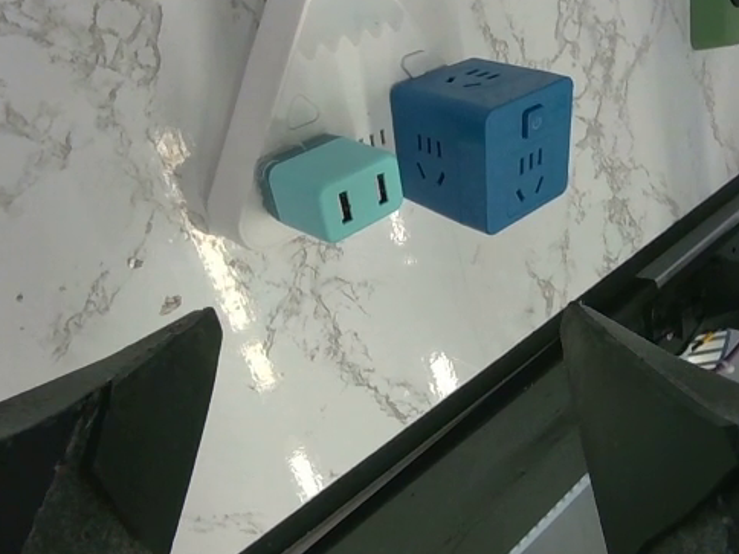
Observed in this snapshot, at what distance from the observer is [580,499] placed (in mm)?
495

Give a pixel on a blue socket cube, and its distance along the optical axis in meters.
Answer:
[486, 147], 0.238 meters

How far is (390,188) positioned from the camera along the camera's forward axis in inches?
9.15

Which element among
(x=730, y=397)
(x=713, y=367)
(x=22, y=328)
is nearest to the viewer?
(x=730, y=397)

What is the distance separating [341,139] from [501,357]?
8.96 inches

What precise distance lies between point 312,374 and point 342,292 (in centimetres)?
4.7

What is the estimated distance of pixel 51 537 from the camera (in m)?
0.081

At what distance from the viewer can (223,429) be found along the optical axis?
0.300 meters

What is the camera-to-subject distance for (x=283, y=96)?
0.787 feet

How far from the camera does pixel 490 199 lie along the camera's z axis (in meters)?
0.253

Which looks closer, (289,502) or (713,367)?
(289,502)

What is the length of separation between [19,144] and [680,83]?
48.2cm

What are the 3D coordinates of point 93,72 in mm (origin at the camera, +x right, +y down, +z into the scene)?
(-109, -81, 236)

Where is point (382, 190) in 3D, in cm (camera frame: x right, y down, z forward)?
(0.5, -3.4, 23.0)

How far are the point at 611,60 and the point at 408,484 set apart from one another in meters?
0.330

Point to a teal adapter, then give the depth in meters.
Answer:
[335, 190], 0.216 meters

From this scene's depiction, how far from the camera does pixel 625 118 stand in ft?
1.458

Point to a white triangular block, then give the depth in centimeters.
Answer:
(298, 63), 23.9 centimeters

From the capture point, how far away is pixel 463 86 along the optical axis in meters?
0.257

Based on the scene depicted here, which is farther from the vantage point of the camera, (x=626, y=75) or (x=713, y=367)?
(x=713, y=367)
